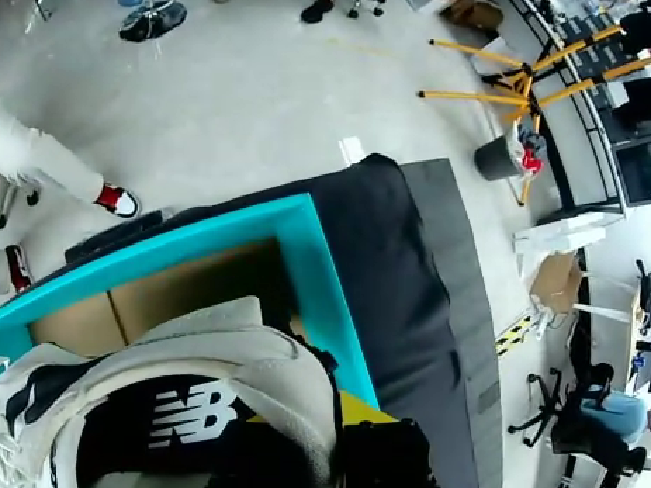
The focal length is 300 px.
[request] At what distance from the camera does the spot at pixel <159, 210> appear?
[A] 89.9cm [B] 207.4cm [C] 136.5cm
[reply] A
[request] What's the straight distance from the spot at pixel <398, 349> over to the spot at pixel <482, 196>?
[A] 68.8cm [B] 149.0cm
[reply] B
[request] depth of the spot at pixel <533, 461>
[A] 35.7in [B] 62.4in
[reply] B
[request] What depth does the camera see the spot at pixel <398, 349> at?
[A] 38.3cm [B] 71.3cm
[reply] A
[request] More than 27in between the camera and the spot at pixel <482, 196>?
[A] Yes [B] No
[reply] A
